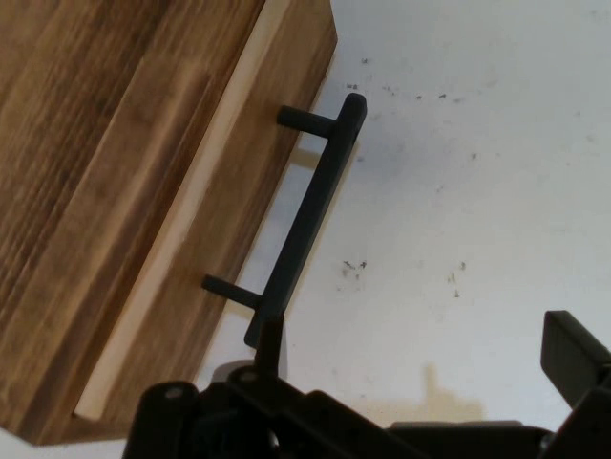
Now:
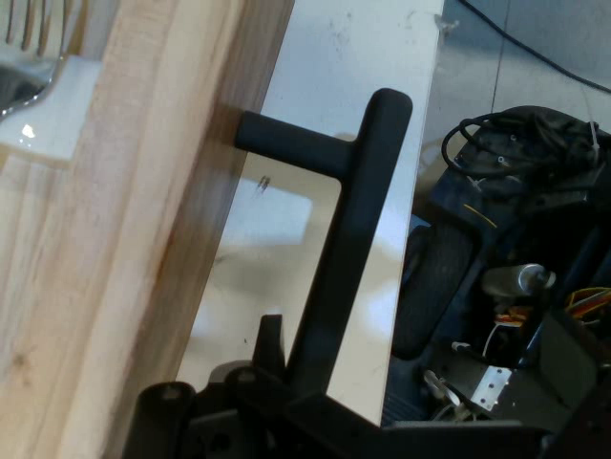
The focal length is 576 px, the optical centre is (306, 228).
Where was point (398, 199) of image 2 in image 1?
out of view
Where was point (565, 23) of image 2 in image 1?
out of view
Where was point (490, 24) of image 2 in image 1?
out of view
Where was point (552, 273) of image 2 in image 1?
out of view
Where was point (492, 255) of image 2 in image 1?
out of view
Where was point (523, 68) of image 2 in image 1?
out of view
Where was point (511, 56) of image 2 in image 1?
out of view
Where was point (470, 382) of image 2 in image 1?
out of view
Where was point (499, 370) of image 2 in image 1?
out of view
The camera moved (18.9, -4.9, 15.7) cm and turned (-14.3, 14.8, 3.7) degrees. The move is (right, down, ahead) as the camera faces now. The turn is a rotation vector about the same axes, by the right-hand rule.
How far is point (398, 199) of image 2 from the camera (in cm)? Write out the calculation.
Same point in image 1: out of view, so can't triangulate
Depth ~ 33.8 cm
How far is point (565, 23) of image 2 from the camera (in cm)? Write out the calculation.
Same point in image 1: out of view, so can't triangulate
Depth ~ 129.2 cm
